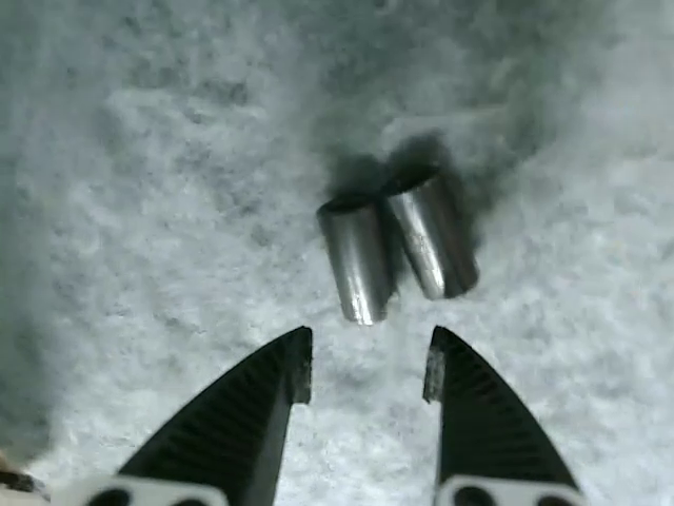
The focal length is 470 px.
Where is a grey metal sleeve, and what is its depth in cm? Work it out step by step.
Location: (350, 220)
Opposite edges: (344, 197), (376, 321)
Size in the image = sqrt((376 - 344)^2 + (321 - 197)^2) = 128 px
Real size ≈ 3.7 cm
Depth = focal length * real size / size in the image = 470 * 3.7 / 128 = 13.6 cm
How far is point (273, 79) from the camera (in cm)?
12.5
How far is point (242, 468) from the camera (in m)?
0.082
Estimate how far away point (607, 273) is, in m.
0.145
